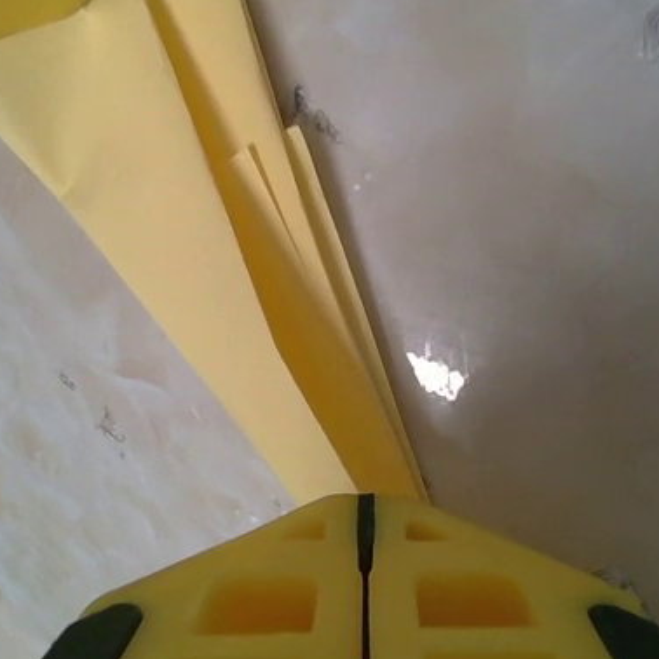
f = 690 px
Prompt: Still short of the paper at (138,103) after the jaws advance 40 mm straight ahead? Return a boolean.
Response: True

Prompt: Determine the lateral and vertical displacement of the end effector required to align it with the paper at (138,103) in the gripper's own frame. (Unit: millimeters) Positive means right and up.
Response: [-39, 47]

